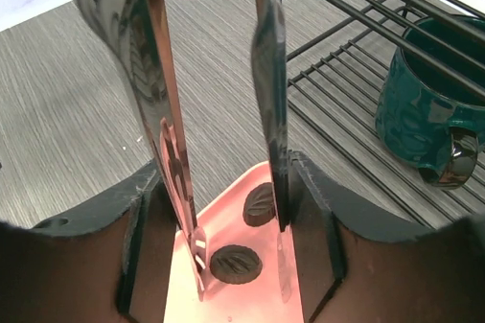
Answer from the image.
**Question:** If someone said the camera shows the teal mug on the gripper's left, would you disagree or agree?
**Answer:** Disagree

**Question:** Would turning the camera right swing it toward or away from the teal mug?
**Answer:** Toward

